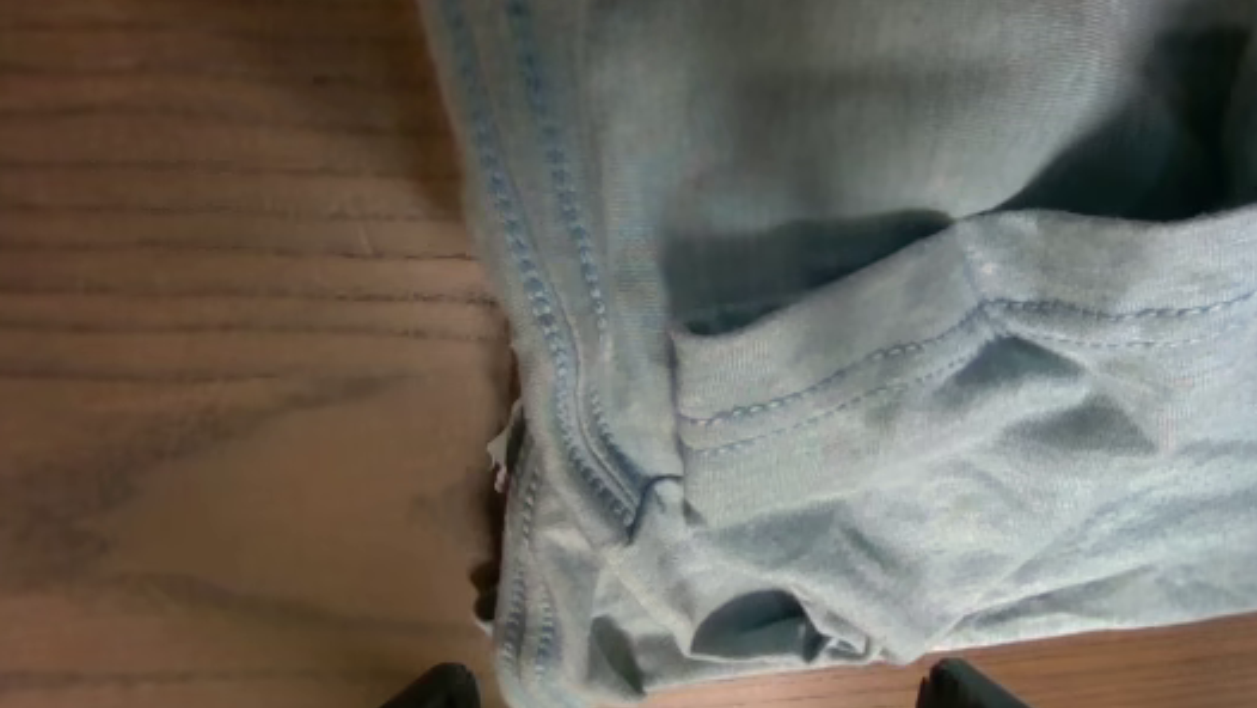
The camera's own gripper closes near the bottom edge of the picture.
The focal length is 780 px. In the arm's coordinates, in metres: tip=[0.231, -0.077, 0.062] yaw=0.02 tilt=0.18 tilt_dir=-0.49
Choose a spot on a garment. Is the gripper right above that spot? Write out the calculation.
Garment: at (973, 269)
Spot straight below the gripper: (647, 441)
Offset right in the image ≈ 0.058 m
Offset up in the image ≈ 0.032 m
Image right, in the arm's axes = (cos(yaw), sin(yaw)) = (cos(0.02), sin(0.02)) = (1.000, 0.020)
Image up, in the arm's axes = (-sin(yaw), cos(yaw)) = (-0.020, 1.000)
Move = offset right × image right + offset up × image up = 0.058 × (1.000, 0.020) + 0.032 × (-0.020, 1.000) = (0.057, 0.033) m
Goal = tip + move = (0.231, -0.077) + (0.057, 0.033) = (0.288, -0.044) m
Length of the move = √(0.057² + 0.033²) = 0.066 m
Lined up (within 0.02 m)? 0.066 ≥ 0.02, so no
